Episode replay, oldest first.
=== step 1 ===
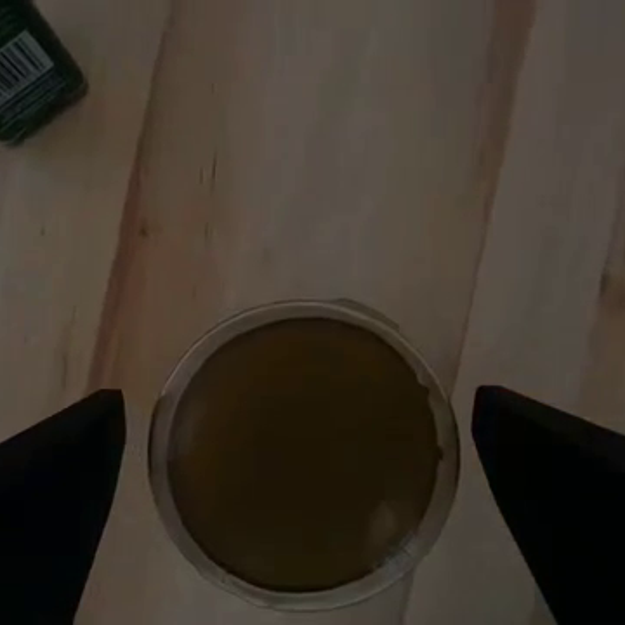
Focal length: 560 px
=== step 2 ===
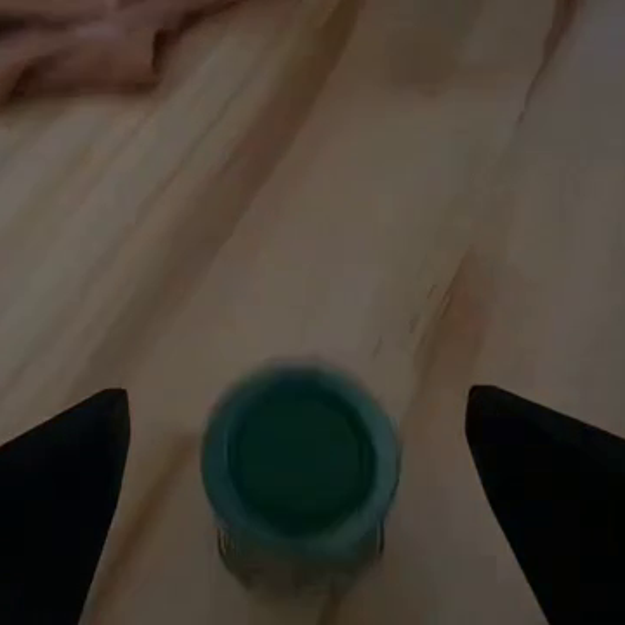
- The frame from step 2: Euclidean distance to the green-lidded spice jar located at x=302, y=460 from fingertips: 2.3 cm
